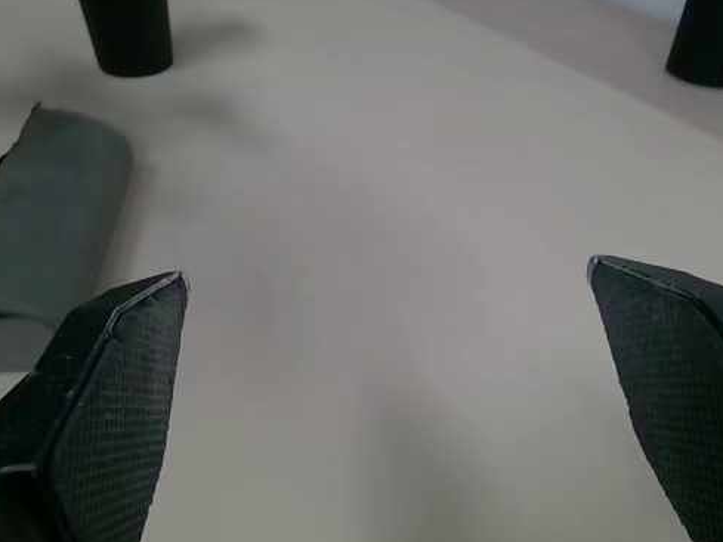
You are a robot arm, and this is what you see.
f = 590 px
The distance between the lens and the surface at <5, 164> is 27.5 cm.
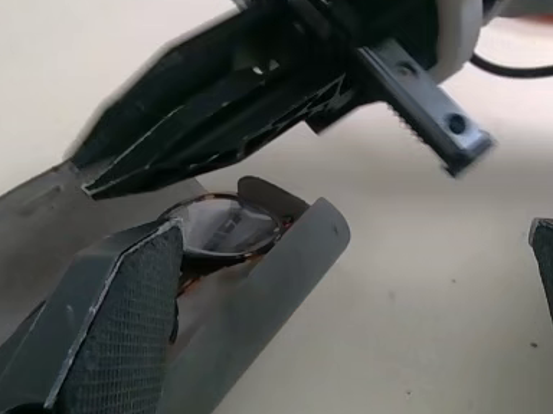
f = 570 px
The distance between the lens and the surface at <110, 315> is 7.2 cm.
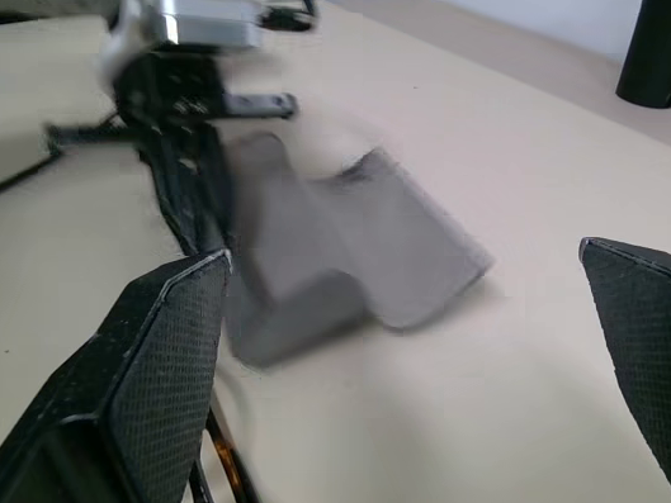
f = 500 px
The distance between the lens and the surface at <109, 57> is 25.0 cm.
